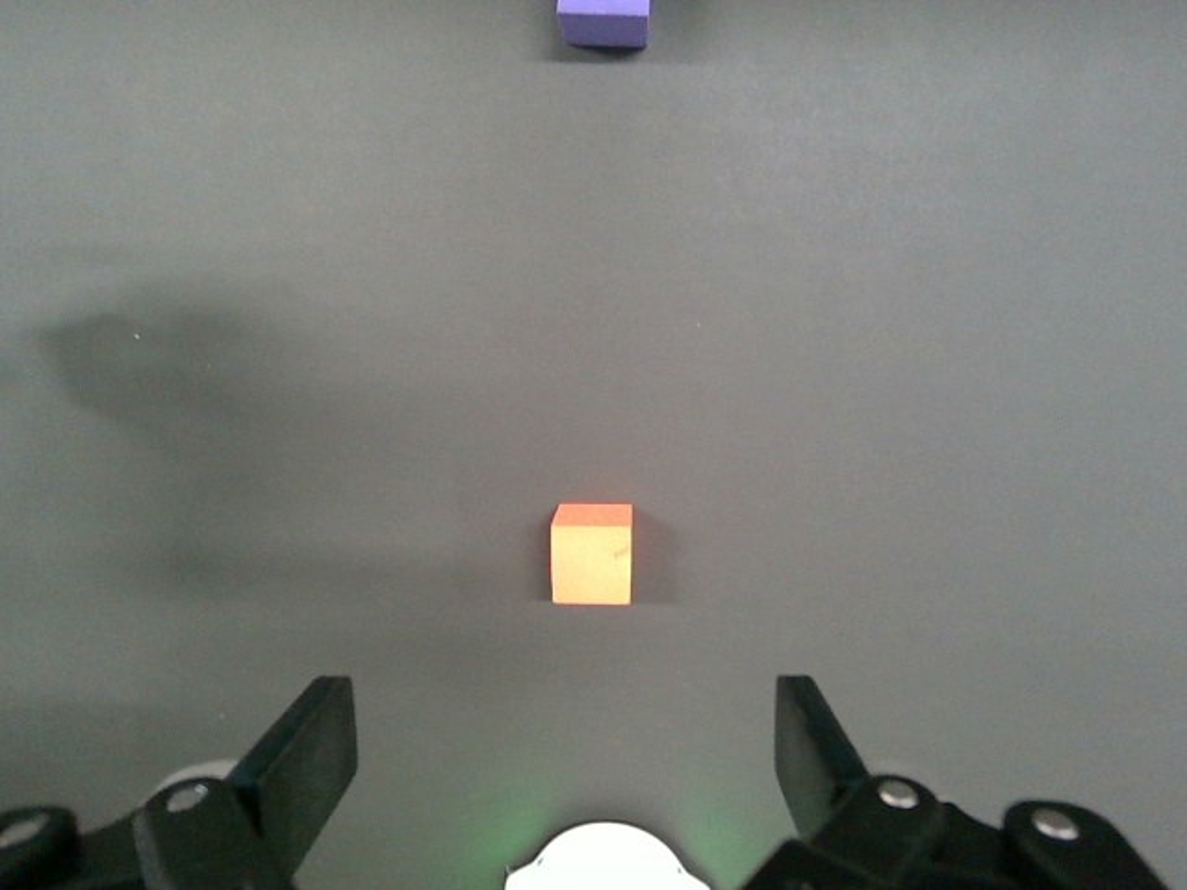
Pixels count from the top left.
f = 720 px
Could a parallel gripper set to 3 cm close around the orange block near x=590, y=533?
No.
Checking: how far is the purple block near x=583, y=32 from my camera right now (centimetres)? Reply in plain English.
Maybe 51 cm.
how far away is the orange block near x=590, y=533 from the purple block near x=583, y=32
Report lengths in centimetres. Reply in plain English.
~36 cm
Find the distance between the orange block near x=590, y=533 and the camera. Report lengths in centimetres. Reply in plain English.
Close to 54 cm.
